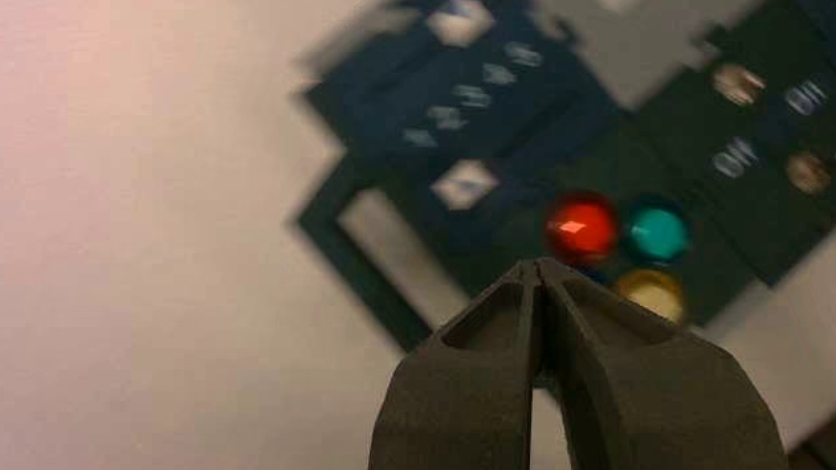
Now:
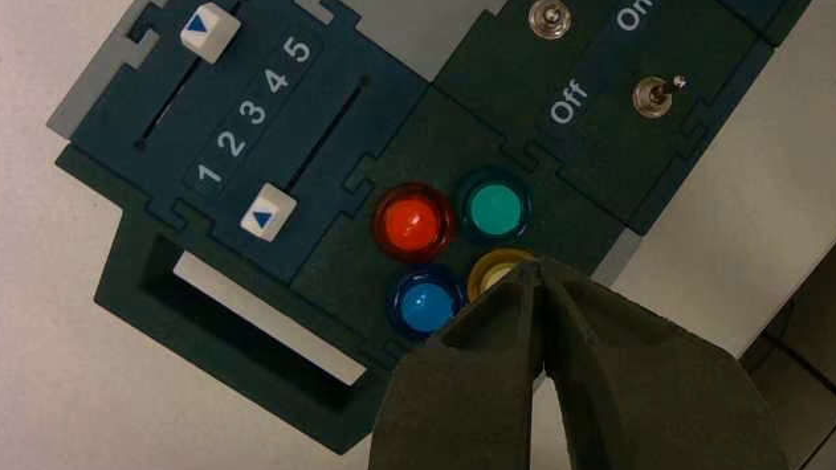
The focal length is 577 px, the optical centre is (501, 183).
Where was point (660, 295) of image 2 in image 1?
[739, 359]
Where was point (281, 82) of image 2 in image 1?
[511, 79]
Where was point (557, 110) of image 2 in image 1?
[725, 163]
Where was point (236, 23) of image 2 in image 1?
[493, 20]
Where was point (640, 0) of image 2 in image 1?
[813, 89]
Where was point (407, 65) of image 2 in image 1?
[611, 92]
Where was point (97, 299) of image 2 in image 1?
[302, 221]
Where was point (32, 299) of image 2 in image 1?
[184, 215]
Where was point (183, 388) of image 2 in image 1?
[289, 332]
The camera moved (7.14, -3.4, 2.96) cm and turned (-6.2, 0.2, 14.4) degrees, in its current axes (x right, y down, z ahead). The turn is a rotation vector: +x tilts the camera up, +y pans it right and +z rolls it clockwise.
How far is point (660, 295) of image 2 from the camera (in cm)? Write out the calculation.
Same point in image 1: (739, 359)
Lens distortion: small
Without the rotation = (739, 359) rotated by (6.2, -0.2, -14.4) degrees = (760, 231)
Disparity in x = 760 - 660 = 100 px
Pixels from centre = 760 - 501 = 259 px
Depth = (focal length × move right - pixels from centre × move ahead) / disparity = (577 × 7.14 - 259 × 2.96) / 100 = (4119.78 - 766.64) / 100 = 3353.14 / 100 = 33.5 cm
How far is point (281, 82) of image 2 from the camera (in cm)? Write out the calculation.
Same point in image 1: (511, 79)
Lens distortion: small
Without the rotation = (511, 79) rotated by (6.2, -0.2, -14.4) degrees = (474, 15)
Disparity in x = 474 - 281 = 193 px
Pixels from centre = 474 - 501 = -27 px
Depth = (focal length × move right - pixels from centre × move ahead) / disparity = (577 × 7.14 - (-27) × 2.96) / 193 = (4119.78 - (-79.92)) / 193 = 4199.7 / 193 = 21.8 cm
